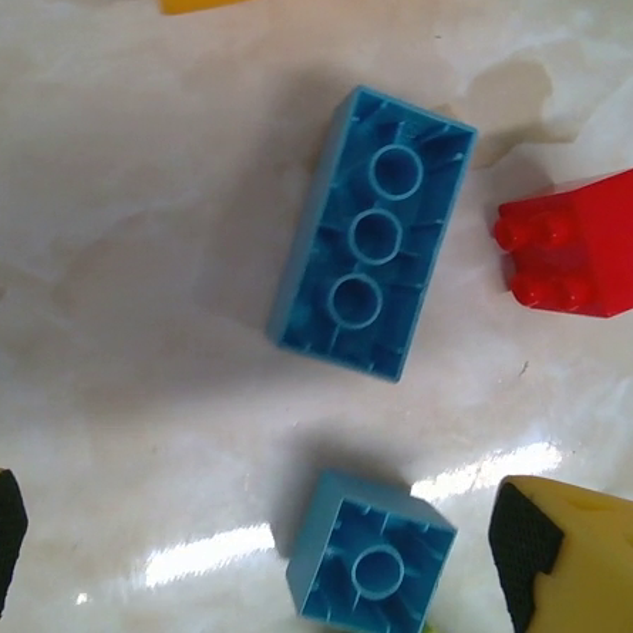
If the arm picks up objects in order from the right of the image to the left, which does it grab first, the red brick near (x=588, y=242) or the long blue brick near (x=374, y=252)?
the red brick
If image x increased to the left instead, would the x of the red brick near (x=588, y=242) minus the x of the long blue brick near (x=374, y=252) be negative or positive?
negative
Trimming the image from the bottom edge upward, which of the small blue brick near (x=371, y=565) or the long blue brick near (x=374, y=252) stays visible longer?
the long blue brick
